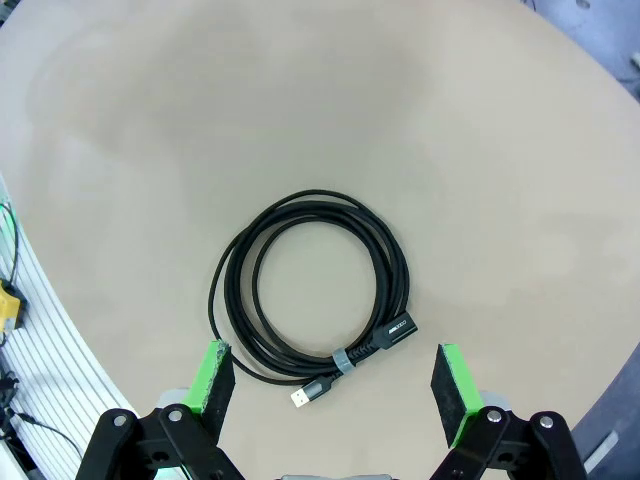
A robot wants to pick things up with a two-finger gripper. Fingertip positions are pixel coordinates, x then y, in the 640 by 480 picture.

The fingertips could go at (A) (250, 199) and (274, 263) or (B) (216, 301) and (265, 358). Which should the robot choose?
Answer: A

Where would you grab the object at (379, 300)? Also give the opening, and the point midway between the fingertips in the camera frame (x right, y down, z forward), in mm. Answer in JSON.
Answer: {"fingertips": [[323, 323], [375, 385]], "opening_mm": 66, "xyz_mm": [23, 86, 281]}

